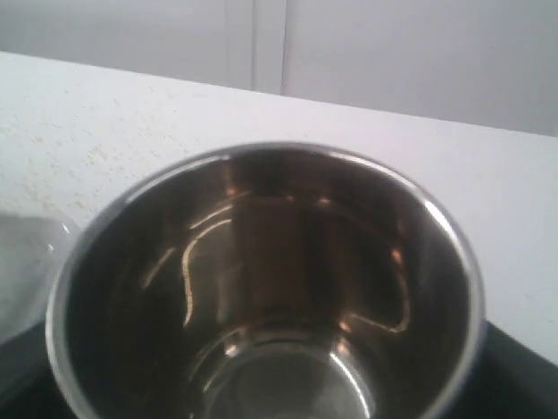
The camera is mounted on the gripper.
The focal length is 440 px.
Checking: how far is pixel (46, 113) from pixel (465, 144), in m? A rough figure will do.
approx 0.39 m
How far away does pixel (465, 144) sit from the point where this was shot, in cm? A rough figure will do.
Roughly 40 cm.
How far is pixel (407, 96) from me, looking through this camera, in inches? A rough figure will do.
Its depth is about 35 in.
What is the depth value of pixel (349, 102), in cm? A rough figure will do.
94 cm or so.
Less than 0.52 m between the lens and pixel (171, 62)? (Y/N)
N.
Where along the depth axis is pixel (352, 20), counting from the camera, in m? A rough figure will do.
The camera is 0.83 m from pixel (352, 20).
